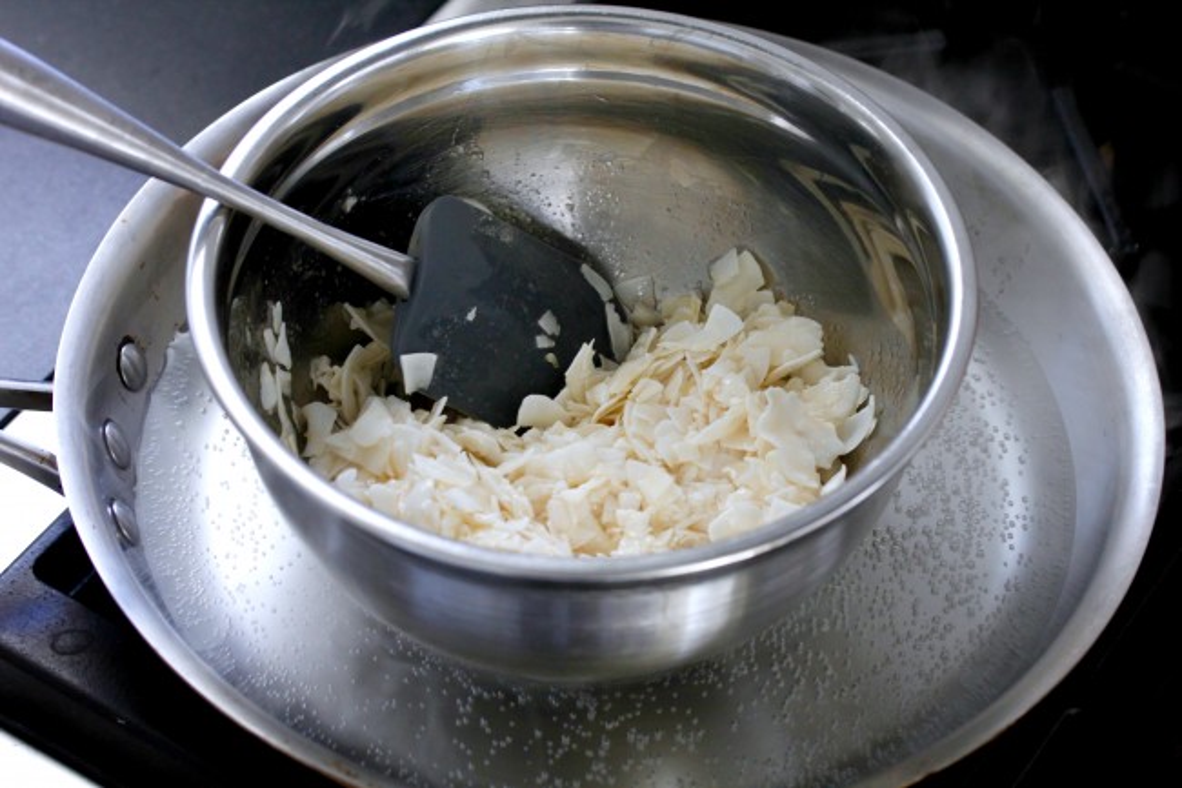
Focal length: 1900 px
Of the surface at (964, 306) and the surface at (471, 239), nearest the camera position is the surface at (964, 306).
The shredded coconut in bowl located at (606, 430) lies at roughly 468 mm from the camera.
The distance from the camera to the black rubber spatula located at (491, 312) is 480 mm.
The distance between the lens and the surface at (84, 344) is 453 mm.
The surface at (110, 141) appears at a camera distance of 409 mm.
